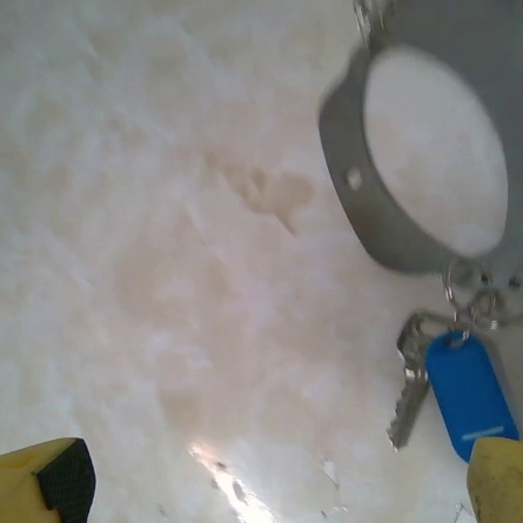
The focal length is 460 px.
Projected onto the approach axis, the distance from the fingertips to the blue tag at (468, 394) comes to 6 centimeters.
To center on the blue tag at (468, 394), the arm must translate right.
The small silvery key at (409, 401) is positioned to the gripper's right.
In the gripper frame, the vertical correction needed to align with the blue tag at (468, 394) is 3 centimeters down.
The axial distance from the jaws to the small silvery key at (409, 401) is 7 centimeters.
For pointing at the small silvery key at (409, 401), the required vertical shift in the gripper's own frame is down.
